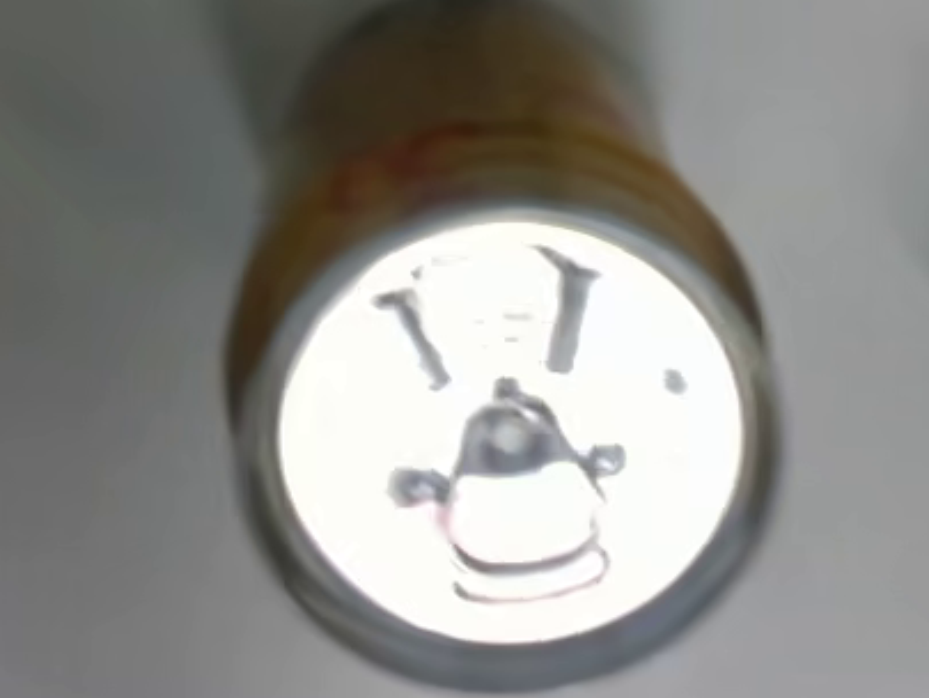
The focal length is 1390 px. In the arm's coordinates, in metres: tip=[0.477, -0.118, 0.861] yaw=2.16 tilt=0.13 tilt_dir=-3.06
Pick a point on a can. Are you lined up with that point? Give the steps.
Can: at (496, 370)
Where the gripper would land: (506, 382)
Error right in the picture ≈ 0.000 m
Error up in the picture ≈ 0.001 m
Picture right, in the arm's axes = (cos(yaw), sin(yaw)) = (cos(2.16), sin(2.16)) = (-0.556, 0.831)
Picture up, in the arm's axes = (-sin(yaw), cos(yaw)) = (-0.831, -0.556)
Move = error right × picture right + error up × picture up = 0.000 × (-0.556, 0.831) + 0.001 × (-0.831, -0.556) = (-0.001, -0.001) m
Goal = tip + move = (0.477, -0.118) + (-0.001, -0.001) = (0.476, -0.119) m
Length of the move = √((-0.001)² + (-0.001)²) = 0.001 m
Lined up (within 0.02 m)? 0.001 < 0.02, so yes
